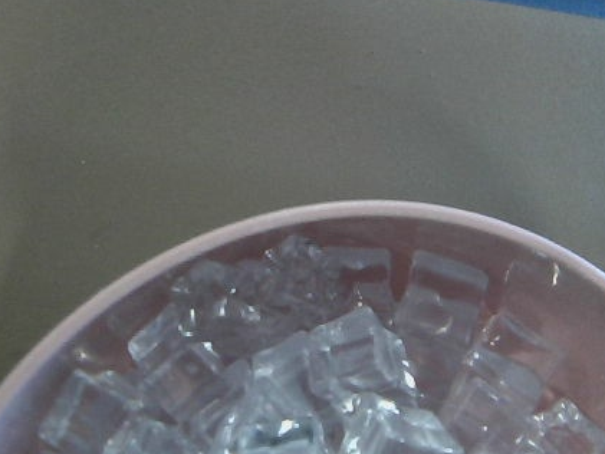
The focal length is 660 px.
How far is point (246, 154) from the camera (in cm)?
24.6
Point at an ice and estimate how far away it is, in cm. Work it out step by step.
Position in the image: (391, 440)
Endpoints: (345, 435), (449, 435)
Apparent size = 449 - 345 = 104 px
Actual size ≈ 2.9 cm
Depth = focal length * actual size / apparent size = 660 * 2.9 / 104 = 18.4 cm
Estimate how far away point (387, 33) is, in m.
0.25
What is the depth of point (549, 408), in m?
0.20
